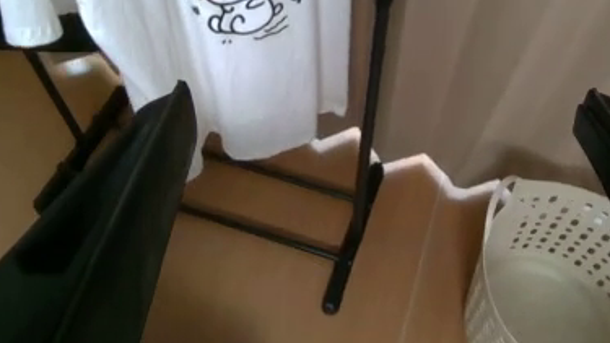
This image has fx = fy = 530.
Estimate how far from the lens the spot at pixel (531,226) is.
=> Relative to the camera, the spot at pixel (531,226) sits at a depth of 106.8 centimetres.
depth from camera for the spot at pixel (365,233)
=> The z-distance from the camera to the spot at pixel (365,233) is 123.0 centimetres.
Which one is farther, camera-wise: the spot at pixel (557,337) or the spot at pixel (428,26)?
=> Depth comparison of the spot at pixel (557,337) and the spot at pixel (428,26): the farther is the spot at pixel (557,337).
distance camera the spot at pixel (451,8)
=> The spot at pixel (451,8) appears at a camera distance of 86.6 centimetres.
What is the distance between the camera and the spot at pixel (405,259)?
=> From the lens, the spot at pixel (405,259) is about 119.5 centimetres away.
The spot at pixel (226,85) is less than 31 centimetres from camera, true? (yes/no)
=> no
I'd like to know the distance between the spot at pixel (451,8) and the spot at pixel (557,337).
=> A straight line from the spot at pixel (451,8) to the spot at pixel (557,337) would be 71.9 centimetres long.
